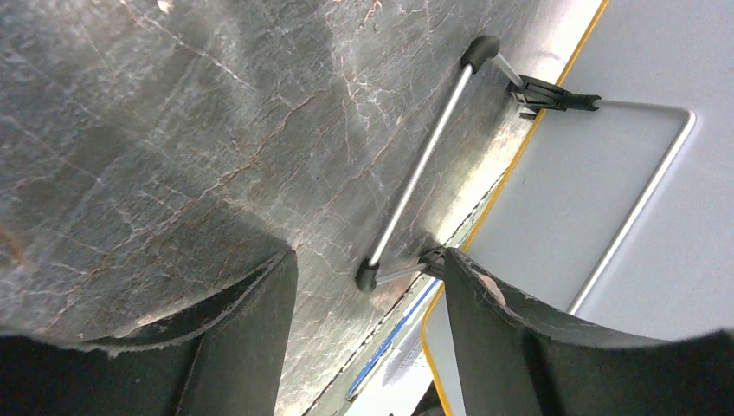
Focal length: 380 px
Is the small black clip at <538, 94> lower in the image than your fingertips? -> nope
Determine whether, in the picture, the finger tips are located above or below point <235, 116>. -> below
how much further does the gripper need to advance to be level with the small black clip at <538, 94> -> approx. 15.9 cm
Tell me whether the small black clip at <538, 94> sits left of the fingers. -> nope
